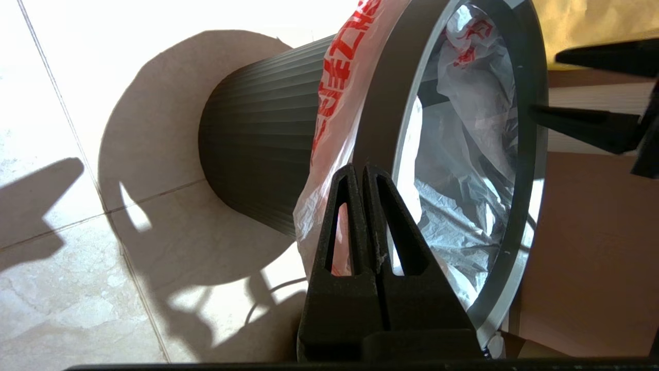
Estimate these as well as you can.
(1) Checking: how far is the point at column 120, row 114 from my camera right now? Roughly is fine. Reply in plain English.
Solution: I'd estimate 32 cm.
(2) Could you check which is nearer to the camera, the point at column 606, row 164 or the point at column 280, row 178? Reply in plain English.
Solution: The point at column 280, row 178 sits closer.
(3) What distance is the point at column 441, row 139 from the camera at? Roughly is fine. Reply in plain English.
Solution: Looks like 30 cm.
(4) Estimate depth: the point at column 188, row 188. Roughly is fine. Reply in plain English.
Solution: 38 cm, roughly.
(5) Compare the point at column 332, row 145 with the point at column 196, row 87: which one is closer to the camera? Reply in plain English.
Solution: The point at column 332, row 145 is closer to the camera.
